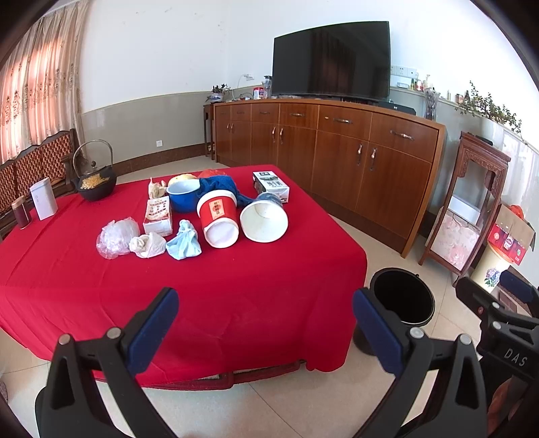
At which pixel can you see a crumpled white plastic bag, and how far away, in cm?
column 148, row 244, 29 cm

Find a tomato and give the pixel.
Can't see any tomato

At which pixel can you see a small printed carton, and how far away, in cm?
column 159, row 218, 34 cm

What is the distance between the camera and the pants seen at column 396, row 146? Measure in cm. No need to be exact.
No pants visible

